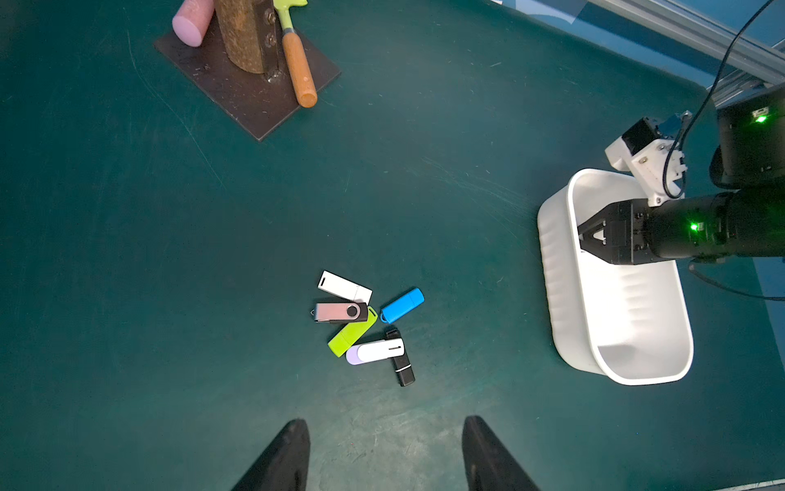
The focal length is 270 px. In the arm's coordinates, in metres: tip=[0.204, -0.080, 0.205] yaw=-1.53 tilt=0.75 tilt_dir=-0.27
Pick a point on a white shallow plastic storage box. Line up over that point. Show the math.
White shallow plastic storage box: at (620, 321)
Where the gripper would land: (335, 355)
Error right in the image ≈ 0.396 m
Error up in the image ≈ 0.033 m
Image right, in the arm's axes = (cos(yaw), sin(yaw)) = (cos(-1.53), sin(-1.53)) = (0.041, -0.999)
Image up, in the arm's axes = (-sin(yaw), cos(yaw)) = (0.999, 0.041)
Move = error right * image right + error up * image up = 0.396 * (0.041, -0.999) + 0.033 * (0.999, 0.041) = (0.049, -0.394) m
Goal = tip + move = (0.204, -0.080) + (0.049, -0.394) = (0.253, -0.474) m
Length of the move = sqrt(0.049^2 + (-0.394)^2) = 0.397 m
Lined up before moving (within 0.02 m)? 0.397 >= 0.02, so no
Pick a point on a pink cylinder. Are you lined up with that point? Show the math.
Pink cylinder: at (192, 17)
Where the gripper would land: (335, 355)
Error right in the image ≈ -0.158 m
Error up in the image ≈ 0.305 m
Image right, in the arm's axes = (cos(yaw), sin(yaw)) = (cos(-1.53), sin(-1.53)) = (0.041, -0.999)
Image up, in the arm's axes = (-sin(yaw), cos(yaw)) = (0.999, 0.041)
Move = error right * image right + error up * image up = -0.158 * (0.041, -0.999) + 0.305 * (0.999, 0.041) = (0.298, 0.170) m
Goal = tip + move = (0.204, -0.080) + (0.298, 0.170) = (0.502, 0.090) m
Length of the move = sqrt(0.298^2 + 0.170^2) = 0.343 m
Lined up (within 0.02 m)? 0.343 >= 0.02, so no
